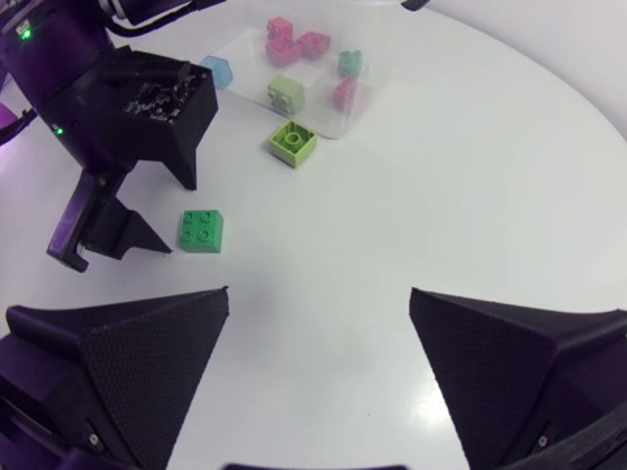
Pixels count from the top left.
Find the distance between the green brick at <200, 231> and the camera.
A: 9.0 inches
B: 5.5 inches
C: 3.3 inches
A
Camera distance of the surface at <527, 84>?
A: 3.8 inches
B: 13.2 inches
C: 7.1 inches
B
The surface at <485, 166> is how far from the camera?
A: 6.3 inches
B: 10.8 inches
C: 18.5 inches
D: 31.8 inches
B
Report the depth value at the surface at <208, 432>.
A: 7.4 inches
B: 3.6 inches
C: 15.4 inches
A
What's the distance to the surface at <473, 297> from the camera position?
A: 4.8 inches
B: 9.0 inches
B
What's the 3D distance the surface at <329, 213> to the green brick at <200, 231>?
A: 2.2 inches
B: 4.3 inches
B
Camera-to-surface at <329, 213> range?
A: 10.0 inches
B: 4.6 inches
A
Guess how far the surface at <212, 43> is from the lens.
A: 9.1 inches
B: 26.3 inches
C: 15.5 inches
D: 5.4 inches
A
